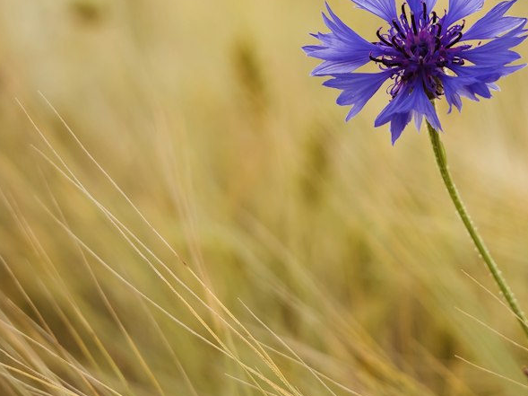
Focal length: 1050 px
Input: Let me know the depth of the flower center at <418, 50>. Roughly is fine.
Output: about 202 millimeters
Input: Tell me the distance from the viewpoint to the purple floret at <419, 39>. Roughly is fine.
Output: about 202 millimeters
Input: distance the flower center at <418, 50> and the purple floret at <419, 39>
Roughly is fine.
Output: about 2 millimeters
